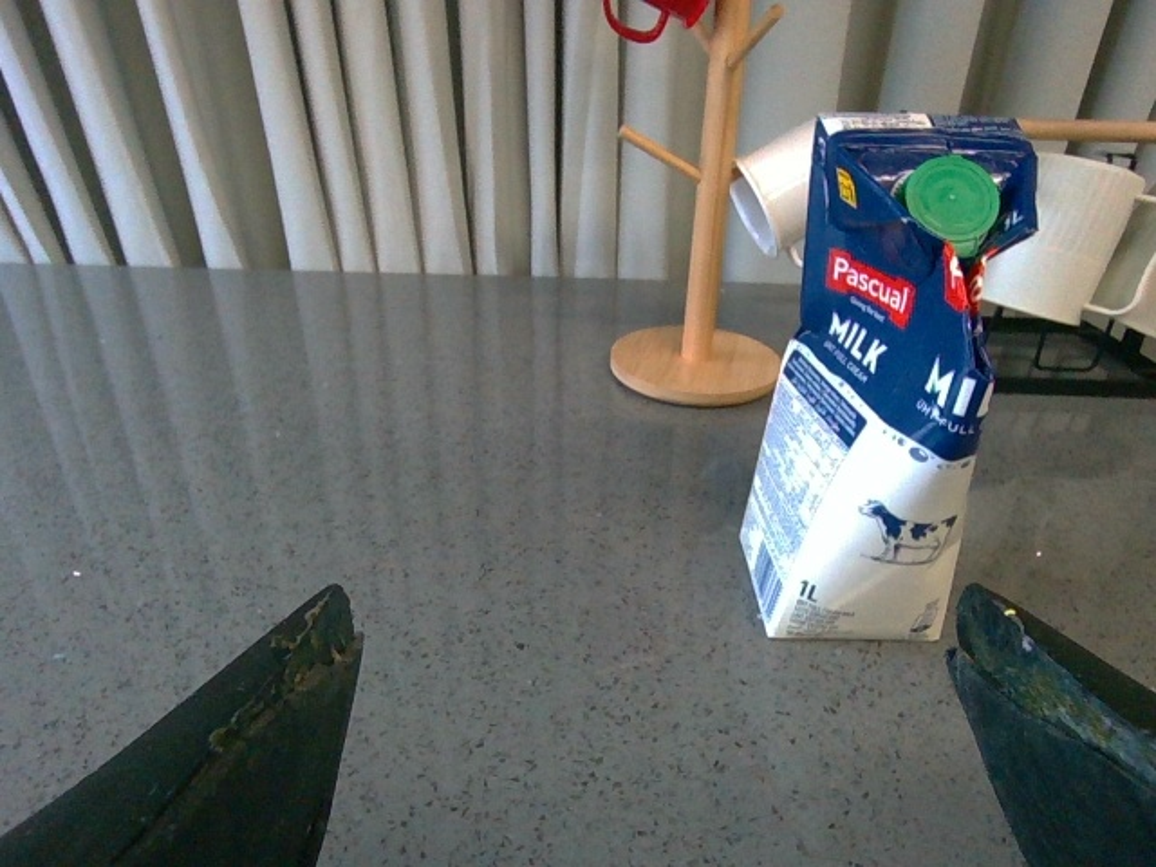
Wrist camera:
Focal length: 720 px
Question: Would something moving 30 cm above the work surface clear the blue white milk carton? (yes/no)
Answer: yes

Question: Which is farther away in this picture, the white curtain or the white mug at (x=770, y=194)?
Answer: the white curtain

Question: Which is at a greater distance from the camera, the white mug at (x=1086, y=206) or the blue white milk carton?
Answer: the white mug

